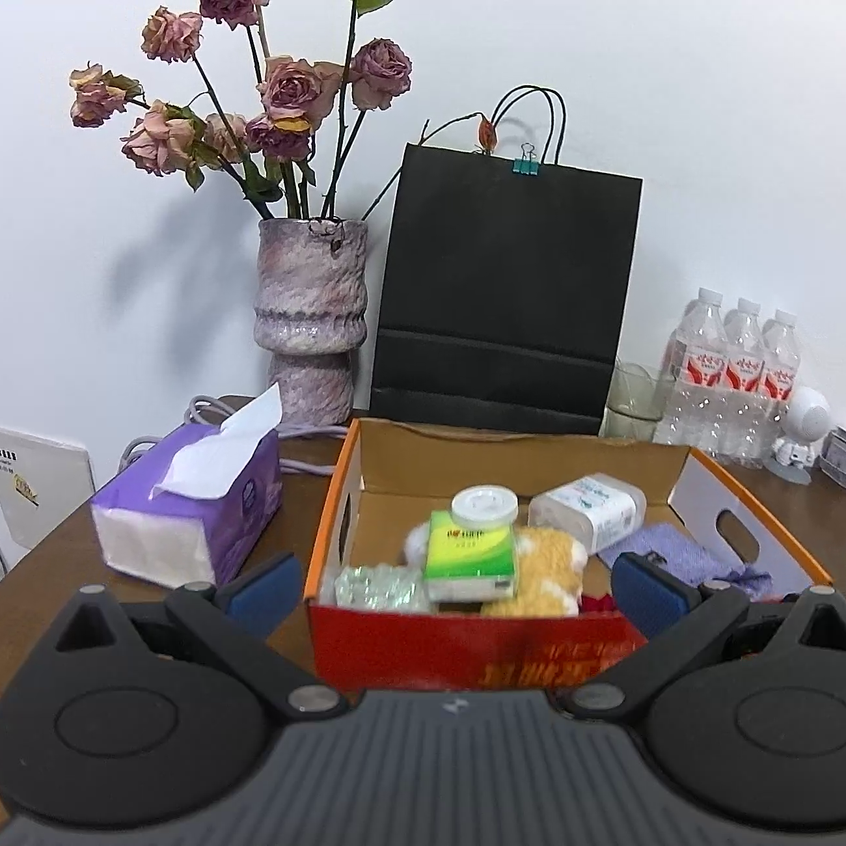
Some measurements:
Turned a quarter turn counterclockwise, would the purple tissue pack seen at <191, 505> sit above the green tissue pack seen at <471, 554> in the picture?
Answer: no
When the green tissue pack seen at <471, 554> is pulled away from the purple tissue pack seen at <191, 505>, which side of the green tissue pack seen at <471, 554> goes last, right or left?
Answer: left
